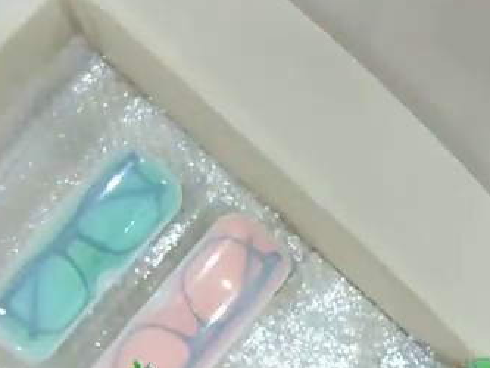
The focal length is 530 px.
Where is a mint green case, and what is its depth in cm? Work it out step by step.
Position in the image: (83, 258)
Endpoints: (59, 229), (113, 278)
Apparent size = √((113 − 59)² + (278 − 229)²) = 73 px
Physical size ≈ 4.8 cm
Distance from the camera = focal length × physical size / apparent size = 530 × 4.8 / 73 = 34.8 cm
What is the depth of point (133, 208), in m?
0.329
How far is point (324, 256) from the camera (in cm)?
36.7
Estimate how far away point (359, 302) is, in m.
0.379
